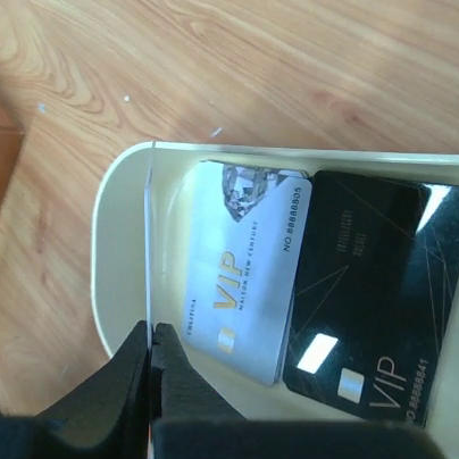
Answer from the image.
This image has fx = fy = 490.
est. length of the pale grey credit card @ (x=252, y=199) (centimetres): 8.7
the pale grey credit card @ (x=252, y=199) distance from viewpoint (centimetres): 19.9
estimated 3D distance, the black card @ (x=390, y=226) to the pale grey credit card @ (x=252, y=199) (centimetres): 5.6
the black card @ (x=390, y=226) camera depth (centimetres): 16.3
